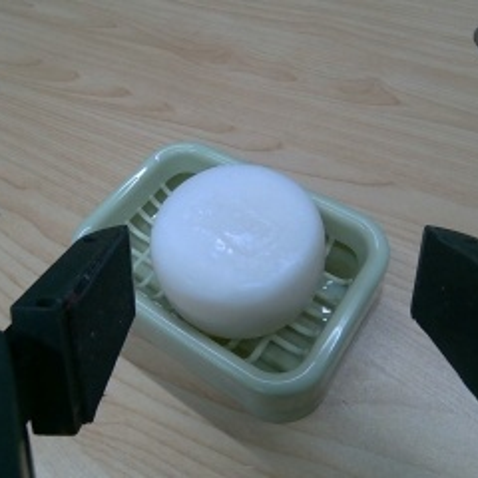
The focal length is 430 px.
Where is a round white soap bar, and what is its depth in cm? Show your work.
Location: (236, 247)
Edge pixels: (150, 251), (325, 251)
Span in the image = 325 − 150 = 175 px
Actual span ≈ 6.3 cm
Distance from the camera = focal length × actual span ÷ span in the image = 430 × 6.3 ÷ 175 = 15.5 cm
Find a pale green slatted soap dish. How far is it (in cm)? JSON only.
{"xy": [355, 299], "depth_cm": 15.6}
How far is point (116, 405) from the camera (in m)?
0.178
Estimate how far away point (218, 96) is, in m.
0.281
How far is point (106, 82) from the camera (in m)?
0.305
